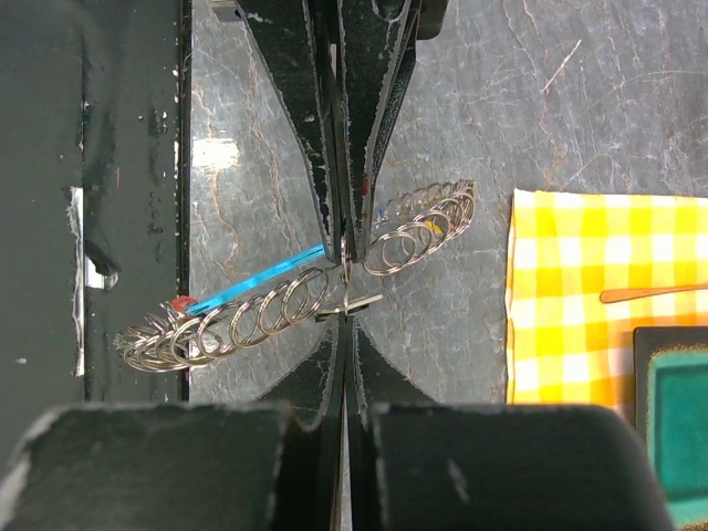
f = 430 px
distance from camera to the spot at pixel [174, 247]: 12.0 in
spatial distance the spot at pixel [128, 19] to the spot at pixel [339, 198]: 10.6 in
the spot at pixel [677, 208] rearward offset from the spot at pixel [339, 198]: 10.5 in
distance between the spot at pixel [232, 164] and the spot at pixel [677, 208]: 15.8 in
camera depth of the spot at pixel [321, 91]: 4.3 in
